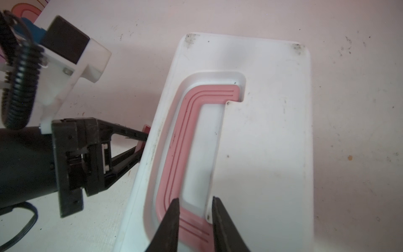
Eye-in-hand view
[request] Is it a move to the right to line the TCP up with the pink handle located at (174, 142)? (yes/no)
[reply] no
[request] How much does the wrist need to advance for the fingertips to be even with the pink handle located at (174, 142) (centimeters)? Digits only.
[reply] 5.4
